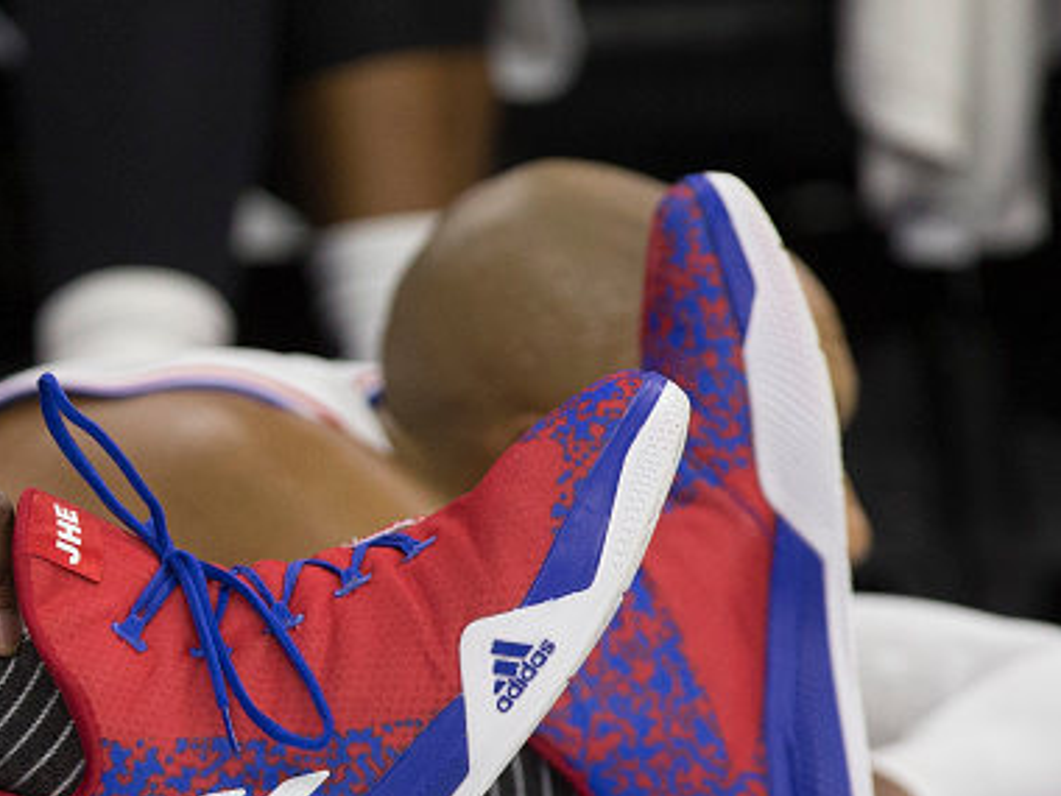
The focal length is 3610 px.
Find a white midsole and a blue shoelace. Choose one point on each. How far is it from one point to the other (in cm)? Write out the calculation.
White midsole: at (523, 716), depth ~ 126.0 cm
Blue shoelace: at (208, 576), depth ~ 128.4 cm
Difference in the image plane ~ 12.1 cm
Depth difference = 128.4 - 126.0 = 2.4 cm
Straight-line distance = sqrt(difference in the image plane**2 + depth difference**2) = sqrt(12.1**2 + 2.4**2) = 12.3 cm
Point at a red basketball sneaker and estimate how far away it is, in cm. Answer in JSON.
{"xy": [724, 649], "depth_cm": 143.5}
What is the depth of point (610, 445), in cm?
129.2
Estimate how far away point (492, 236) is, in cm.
170.3
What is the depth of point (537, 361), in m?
1.67
